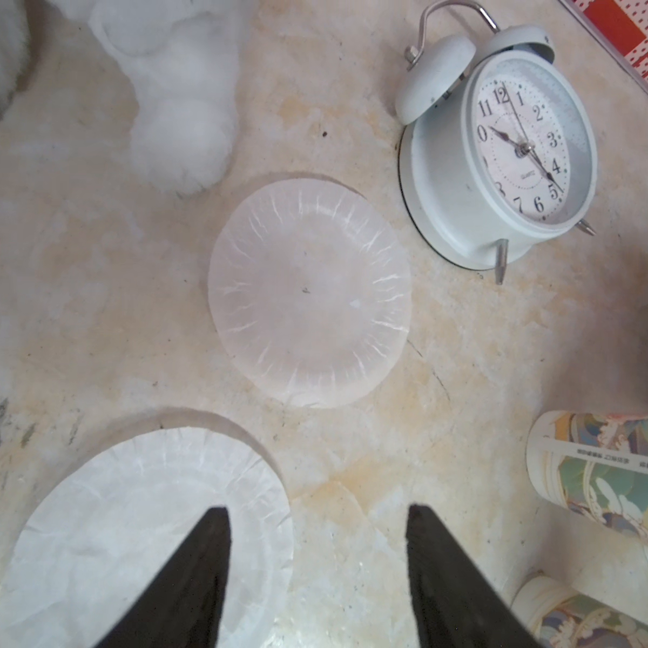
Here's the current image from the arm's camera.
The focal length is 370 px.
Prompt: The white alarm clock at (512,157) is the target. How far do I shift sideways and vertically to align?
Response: Centering the claw on the white alarm clock at (512,157) means moving it 11.5 centimeters to the right and 7.1 centimeters up.

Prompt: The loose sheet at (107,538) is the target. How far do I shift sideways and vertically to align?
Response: Centering the claw on the loose sheet at (107,538) means moving it 9.1 centimeters to the left and 6.3 centimeters down.

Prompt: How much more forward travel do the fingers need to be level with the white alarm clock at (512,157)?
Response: Along where the gripper points, the separation between its tips and the white alarm clock at (512,157) is 16.9 centimeters.

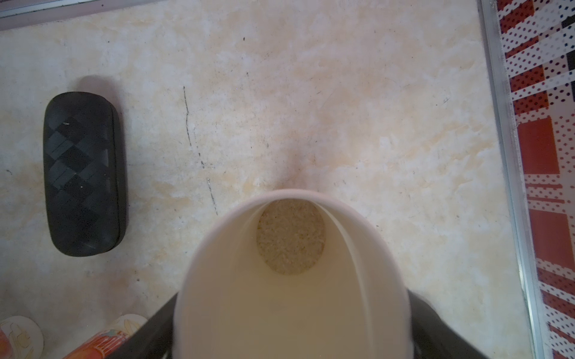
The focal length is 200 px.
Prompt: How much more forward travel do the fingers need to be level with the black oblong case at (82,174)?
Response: Along where the gripper points, the separation between its tips and the black oblong case at (82,174) is 12.1 centimeters.

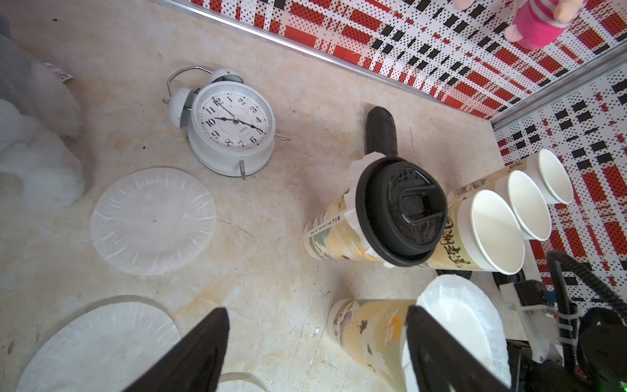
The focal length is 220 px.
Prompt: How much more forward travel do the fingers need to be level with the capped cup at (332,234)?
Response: Along where the gripper points, the separation between its tips and the capped cup at (332,234) is 12.8 centimeters.

